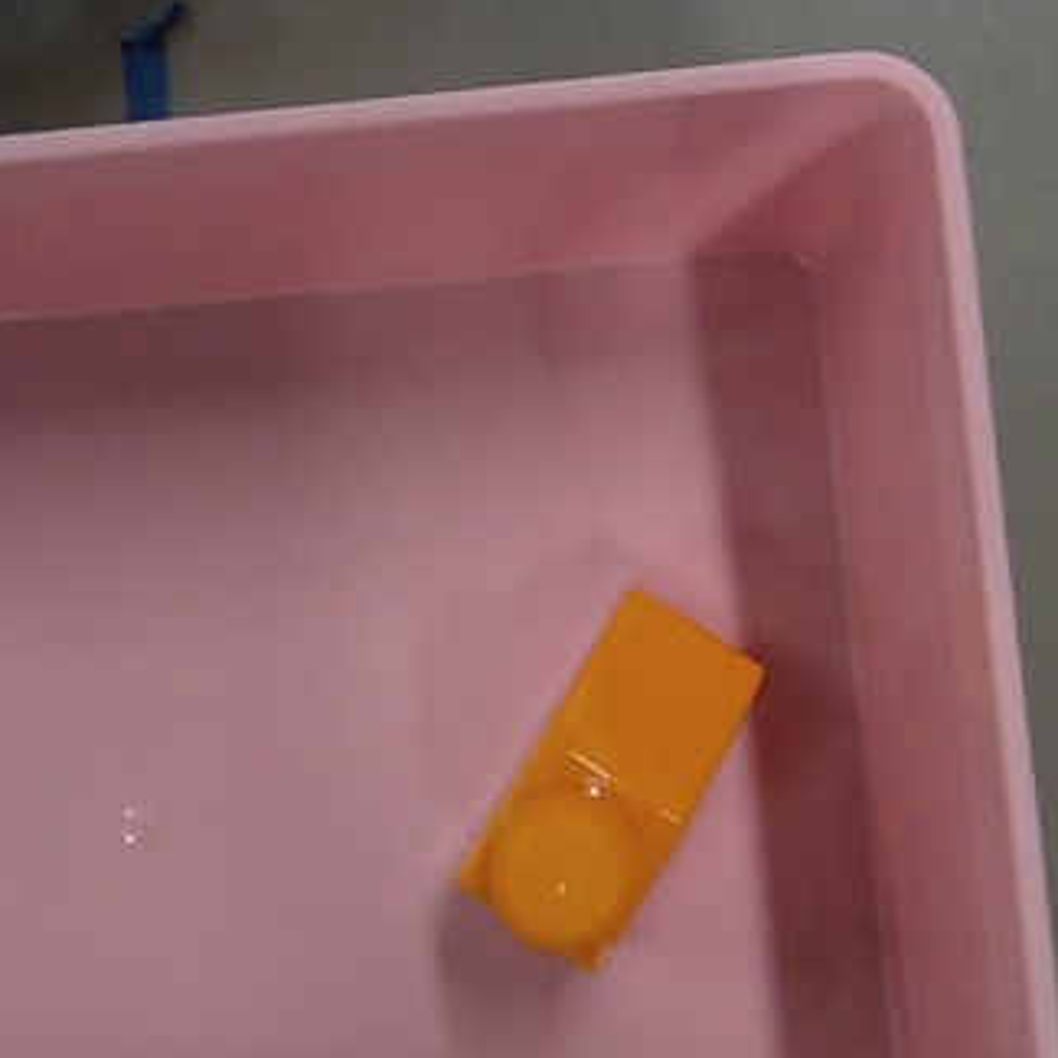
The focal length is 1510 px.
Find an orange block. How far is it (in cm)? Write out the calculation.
Pixel: (582, 834)
Edges: (539, 739), (684, 826)
Size in pixels = sqrt((684 - 539)^2 + (826 - 739)^2) = 169 px
True size: about 3.1 cm
Depth = focal length * true size / size in pixels = 1510 * 3.1 / 169 = 27.7 cm
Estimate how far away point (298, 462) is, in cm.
32.7
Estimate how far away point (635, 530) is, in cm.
32.1
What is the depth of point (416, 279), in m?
0.330
